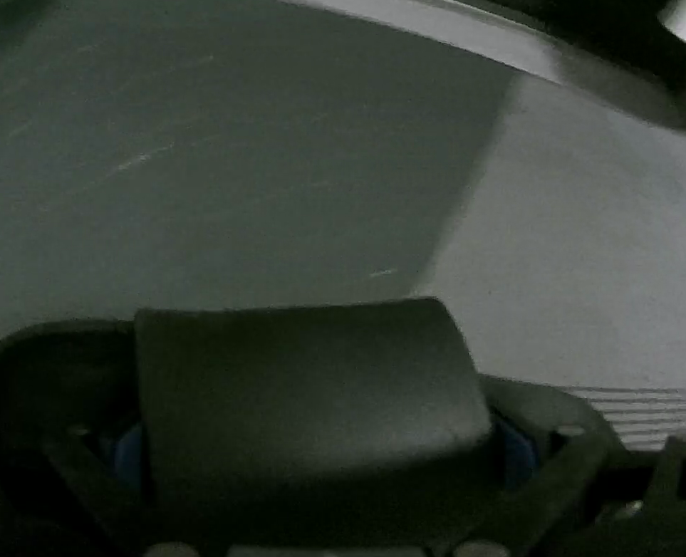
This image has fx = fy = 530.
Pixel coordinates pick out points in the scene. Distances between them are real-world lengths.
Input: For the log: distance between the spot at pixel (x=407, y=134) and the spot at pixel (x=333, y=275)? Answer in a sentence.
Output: As the crow flies, the spot at pixel (x=407, y=134) to the spot at pixel (x=333, y=275) is 147 millimetres.
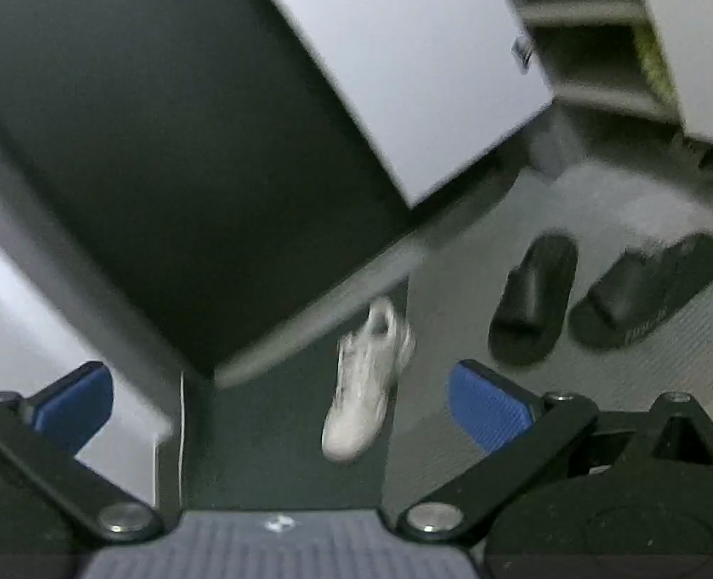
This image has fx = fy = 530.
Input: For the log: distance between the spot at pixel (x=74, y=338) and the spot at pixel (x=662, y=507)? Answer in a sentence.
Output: As the crow flies, the spot at pixel (x=74, y=338) to the spot at pixel (x=662, y=507) is 1043 millimetres.
